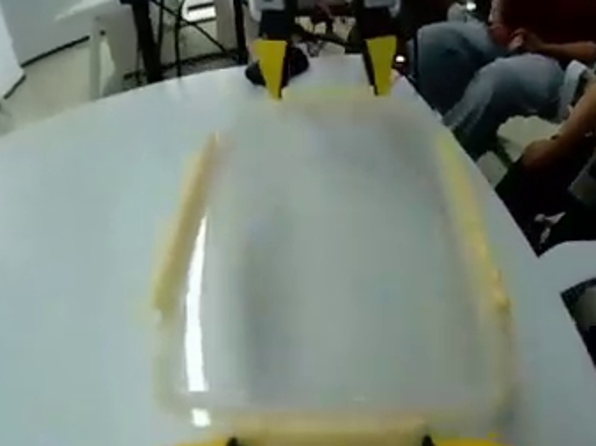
**Question:** How far away does the spot at pixel (61, 142) sit from the point where this was shot? Measure in mm.
**Answer:** 413

**Question:** Determine the distance from the spot at pixel (163, 239) to the spot at pixel (496, 438). Measure in mm.
**Answer:** 268

**Question:** Judging from the image, how far is the spot at pixel (329, 395) from the spot at pixel (398, 291)? Measure in mm.
**Answer:** 74

**Question:** Compare the spot at pixel (398, 291) with the spot at pixel (163, 239): which one is closer to the camera?
**Answer:** spot at pixel (398, 291)

**Question:** Could you tell me how far apart the spot at pixel (227, 337) and the spot at pixel (386, 296) really are? Measure in mm.
**Answer:** 96

**Question:** Work out how far the spot at pixel (227, 337) is from the camera's viewpoint. Measure in mm.
**Answer:** 210

**Question:** Tell me the distance between the camera and the spot at pixel (386, 296). Measure in mm.
**Answer:** 205

**Question:** is the spot at pixel (496, 438) closer than 80mm to the camera
(Y/N)
**Answer:** N

